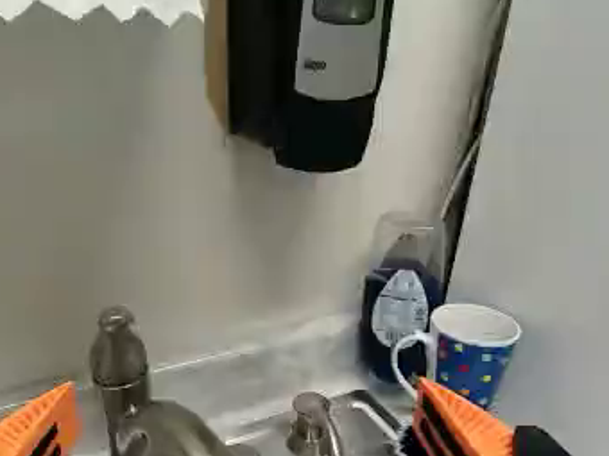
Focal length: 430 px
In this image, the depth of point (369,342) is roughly 0.564 m.
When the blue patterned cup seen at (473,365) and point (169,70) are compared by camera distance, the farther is the blue patterned cup seen at (473,365).
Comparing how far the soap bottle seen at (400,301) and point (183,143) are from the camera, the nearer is point (183,143).
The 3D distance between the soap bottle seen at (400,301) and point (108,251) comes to 0.336 m.
